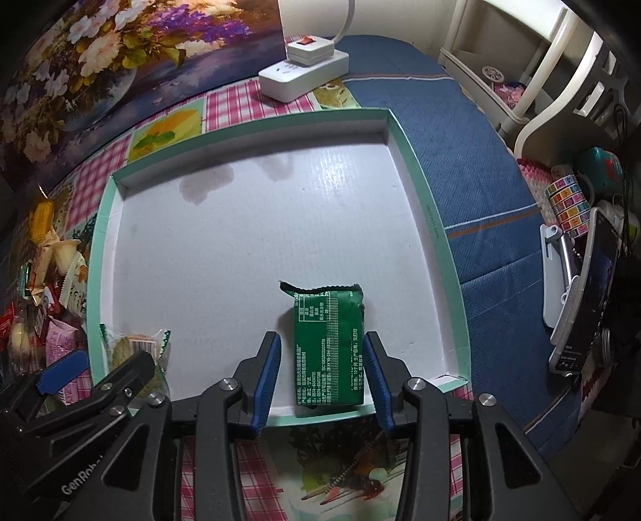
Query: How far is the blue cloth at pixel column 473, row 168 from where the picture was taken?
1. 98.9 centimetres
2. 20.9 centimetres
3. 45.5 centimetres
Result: 2
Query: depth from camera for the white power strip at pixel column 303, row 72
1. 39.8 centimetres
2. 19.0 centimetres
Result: 2
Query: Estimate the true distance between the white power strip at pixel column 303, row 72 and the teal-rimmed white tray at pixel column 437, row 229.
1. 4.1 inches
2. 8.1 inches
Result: 2
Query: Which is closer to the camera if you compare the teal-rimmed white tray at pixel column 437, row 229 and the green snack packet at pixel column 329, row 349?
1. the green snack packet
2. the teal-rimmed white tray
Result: 1
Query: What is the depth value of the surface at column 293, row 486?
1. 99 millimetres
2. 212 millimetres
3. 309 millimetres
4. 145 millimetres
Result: 4
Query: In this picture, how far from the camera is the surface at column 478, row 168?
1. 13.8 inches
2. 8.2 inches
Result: 2
